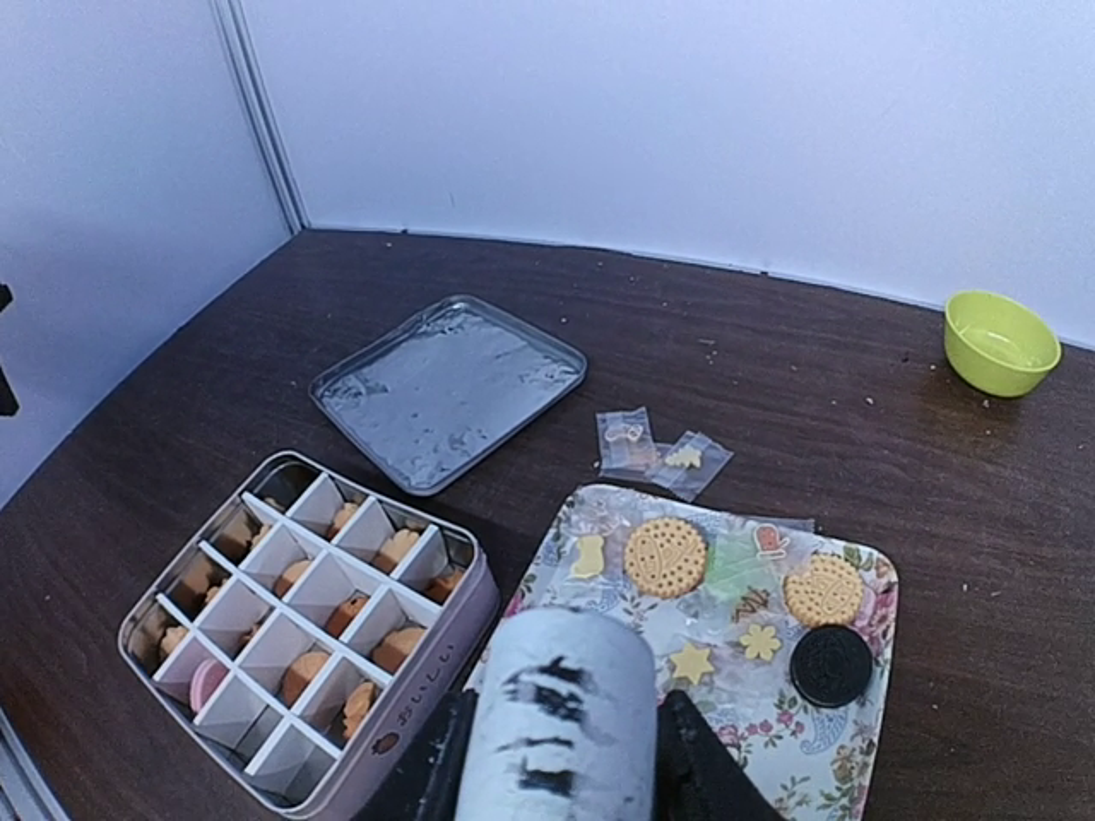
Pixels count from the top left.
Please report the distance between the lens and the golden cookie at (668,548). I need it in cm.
32.3 centimeters
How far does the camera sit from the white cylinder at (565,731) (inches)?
2.4 inches
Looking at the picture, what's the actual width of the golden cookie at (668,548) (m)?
0.046 meters
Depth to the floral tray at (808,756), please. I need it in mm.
238 millimeters
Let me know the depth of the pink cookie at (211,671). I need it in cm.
26.4 centimeters
